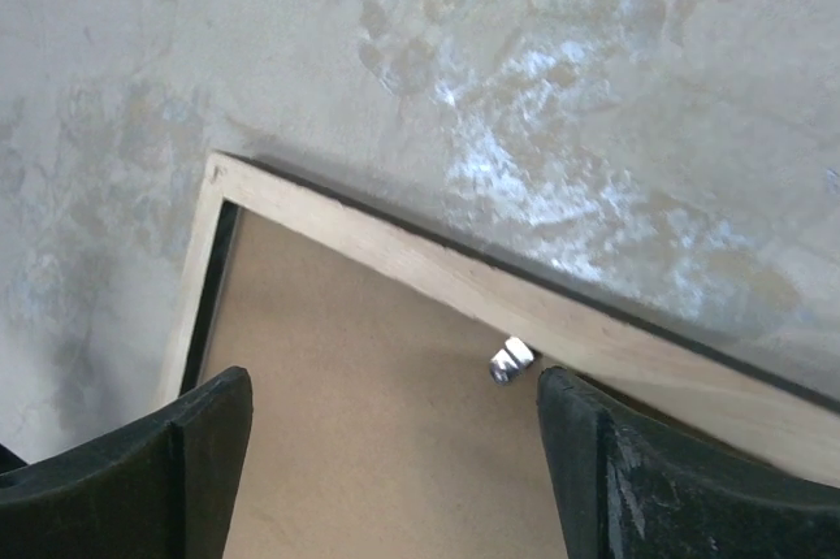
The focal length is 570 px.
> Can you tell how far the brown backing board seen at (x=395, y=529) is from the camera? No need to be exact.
Approx. 0.19 m.
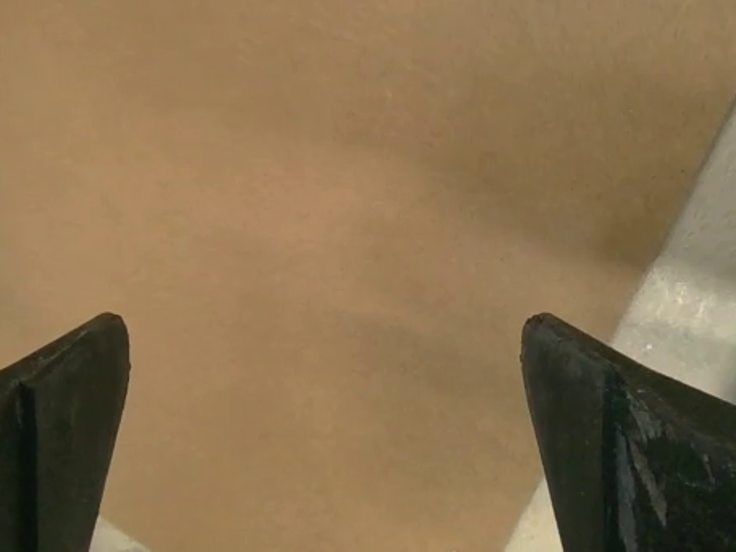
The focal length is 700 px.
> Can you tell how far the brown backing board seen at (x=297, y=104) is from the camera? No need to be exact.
Approx. 0.20 m.
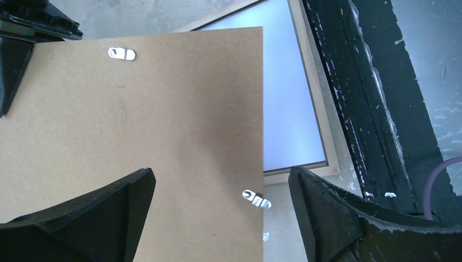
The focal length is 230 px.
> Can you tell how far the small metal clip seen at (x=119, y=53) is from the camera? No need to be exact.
Approx. 0.18 m.
